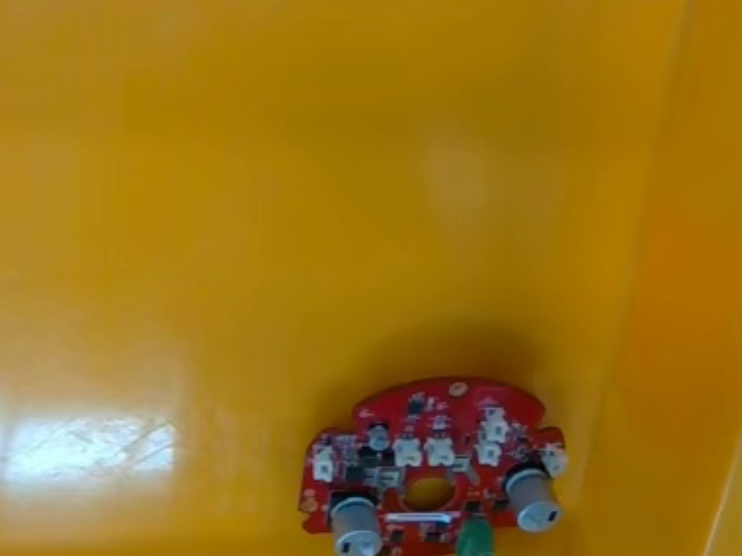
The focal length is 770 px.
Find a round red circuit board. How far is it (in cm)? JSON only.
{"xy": [432, 480], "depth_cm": 27.1}
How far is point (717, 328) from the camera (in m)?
0.217
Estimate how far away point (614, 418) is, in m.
0.272
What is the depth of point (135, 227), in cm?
22.5
